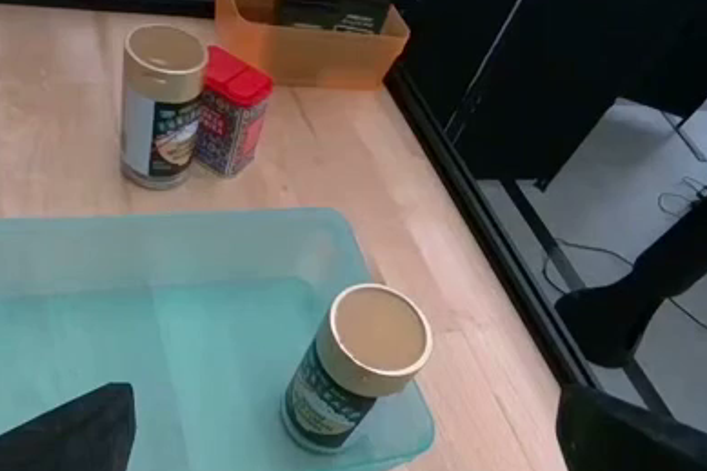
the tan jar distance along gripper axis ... 6.8 inches.
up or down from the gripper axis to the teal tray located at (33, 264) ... Down.
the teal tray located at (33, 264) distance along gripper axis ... 10.2 inches.
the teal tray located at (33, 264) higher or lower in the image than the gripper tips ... Higher.
